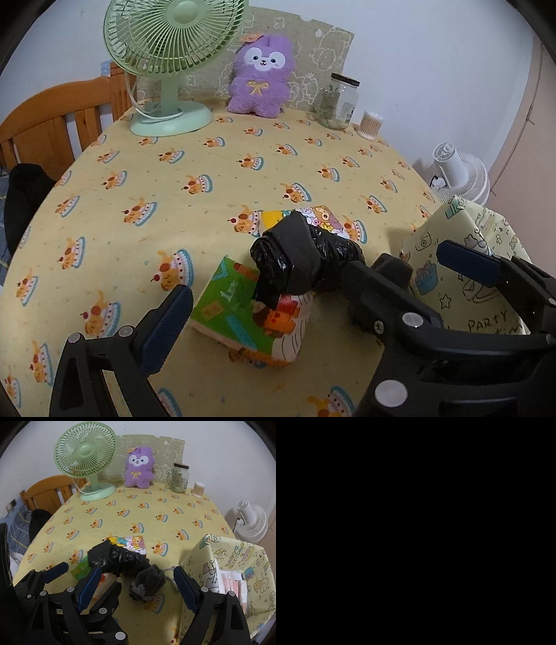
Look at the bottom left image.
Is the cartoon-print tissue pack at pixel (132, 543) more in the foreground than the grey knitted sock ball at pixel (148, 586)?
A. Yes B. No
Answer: B. No
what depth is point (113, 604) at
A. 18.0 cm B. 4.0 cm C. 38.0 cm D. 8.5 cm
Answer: D. 8.5 cm
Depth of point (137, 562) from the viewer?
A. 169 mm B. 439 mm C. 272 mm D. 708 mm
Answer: A. 169 mm
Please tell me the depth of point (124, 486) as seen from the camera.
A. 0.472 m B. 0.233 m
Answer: A. 0.472 m
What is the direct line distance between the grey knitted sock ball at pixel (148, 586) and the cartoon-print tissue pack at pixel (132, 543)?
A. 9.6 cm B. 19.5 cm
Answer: A. 9.6 cm
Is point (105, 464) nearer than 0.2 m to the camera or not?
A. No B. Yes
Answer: A. No
